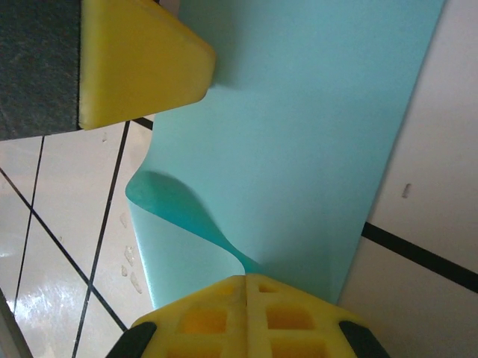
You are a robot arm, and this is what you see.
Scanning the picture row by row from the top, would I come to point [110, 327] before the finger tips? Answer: No.
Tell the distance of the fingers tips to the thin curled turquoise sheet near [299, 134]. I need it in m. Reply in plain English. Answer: 0.05 m, roughly.
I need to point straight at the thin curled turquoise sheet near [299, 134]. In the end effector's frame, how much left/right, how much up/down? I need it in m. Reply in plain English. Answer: The gripper should go 0.02 m right and 0.04 m up.
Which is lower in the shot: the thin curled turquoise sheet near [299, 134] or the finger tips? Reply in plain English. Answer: In the shot, the finger tips appear lower than the thin curled turquoise sheet near [299, 134].
